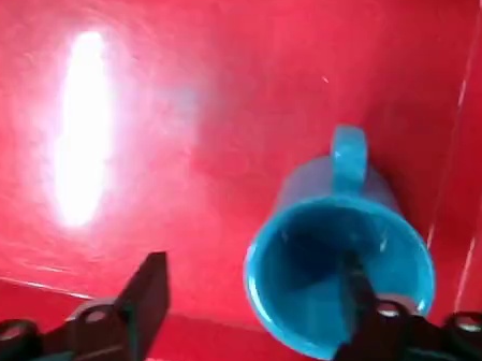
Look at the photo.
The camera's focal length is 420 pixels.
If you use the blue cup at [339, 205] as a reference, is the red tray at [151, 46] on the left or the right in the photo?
left
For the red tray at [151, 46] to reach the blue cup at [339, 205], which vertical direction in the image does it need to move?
down
